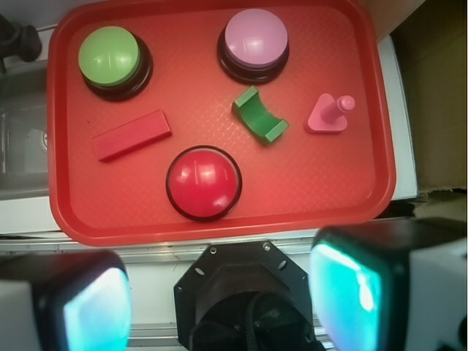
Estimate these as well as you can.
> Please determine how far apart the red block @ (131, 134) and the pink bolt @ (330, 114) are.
228 mm
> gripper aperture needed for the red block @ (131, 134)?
32 mm
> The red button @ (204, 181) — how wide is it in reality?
80 mm
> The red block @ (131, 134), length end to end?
91 mm
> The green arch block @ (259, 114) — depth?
281 mm
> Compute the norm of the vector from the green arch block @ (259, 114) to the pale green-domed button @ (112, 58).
177 mm
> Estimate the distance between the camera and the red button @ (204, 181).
250 mm
